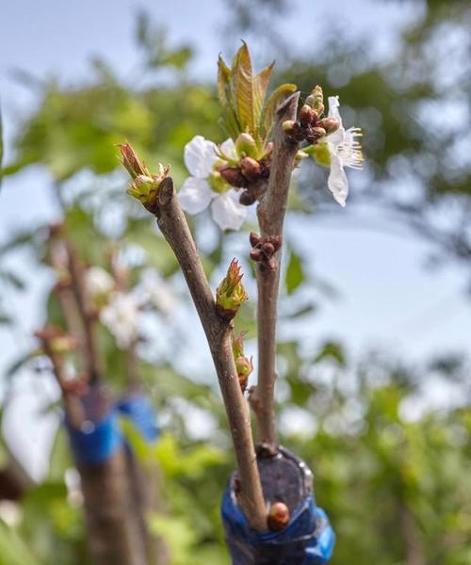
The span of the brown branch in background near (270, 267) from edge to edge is 8 millimeters.
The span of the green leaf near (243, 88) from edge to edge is 6 millimeters.
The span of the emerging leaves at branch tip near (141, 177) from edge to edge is 12 millimeters.
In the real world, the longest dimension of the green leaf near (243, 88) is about 24 millimeters.
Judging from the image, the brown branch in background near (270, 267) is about 93 millimeters long.
